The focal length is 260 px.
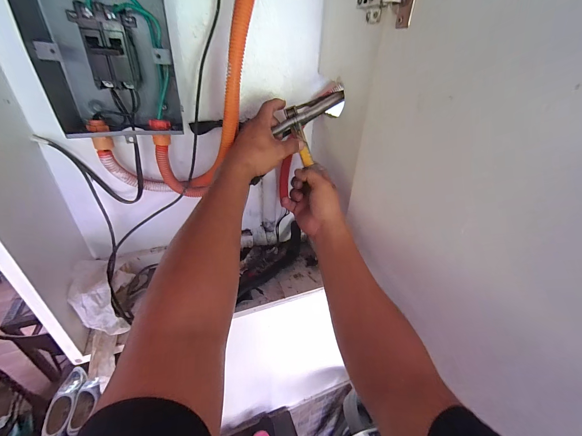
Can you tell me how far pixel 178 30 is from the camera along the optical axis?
397mm

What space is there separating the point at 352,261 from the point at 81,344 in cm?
46.1

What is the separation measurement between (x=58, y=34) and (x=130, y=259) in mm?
380

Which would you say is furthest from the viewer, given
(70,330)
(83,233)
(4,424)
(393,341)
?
(4,424)

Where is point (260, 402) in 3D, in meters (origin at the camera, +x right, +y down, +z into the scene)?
(-0.140, 0.834, 1.163)

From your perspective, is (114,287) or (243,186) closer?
(243,186)

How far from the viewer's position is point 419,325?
36.8cm

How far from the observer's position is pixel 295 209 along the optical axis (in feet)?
1.537

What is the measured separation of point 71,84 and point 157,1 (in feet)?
0.575

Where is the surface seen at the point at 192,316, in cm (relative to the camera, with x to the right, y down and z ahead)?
(-9.0, 9.0, 23.5)

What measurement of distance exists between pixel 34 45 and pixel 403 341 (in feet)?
1.886

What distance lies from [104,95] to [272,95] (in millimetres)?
278

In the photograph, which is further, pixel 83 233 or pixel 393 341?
pixel 83 233

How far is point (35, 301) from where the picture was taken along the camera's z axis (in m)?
0.349

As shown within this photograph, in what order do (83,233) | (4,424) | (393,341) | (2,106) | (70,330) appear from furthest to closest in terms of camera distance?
(4,424), (83,233), (70,330), (2,106), (393,341)

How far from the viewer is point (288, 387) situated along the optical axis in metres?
1.264

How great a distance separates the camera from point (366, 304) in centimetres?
34.4

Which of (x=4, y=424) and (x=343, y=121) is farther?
(x=4, y=424)

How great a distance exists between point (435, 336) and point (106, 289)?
507 mm

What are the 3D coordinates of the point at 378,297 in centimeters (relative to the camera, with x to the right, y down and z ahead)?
(11.9, 10.8, 34.9)

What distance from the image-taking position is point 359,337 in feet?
1.094

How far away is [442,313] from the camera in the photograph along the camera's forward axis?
342mm

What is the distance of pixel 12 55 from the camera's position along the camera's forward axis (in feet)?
1.169
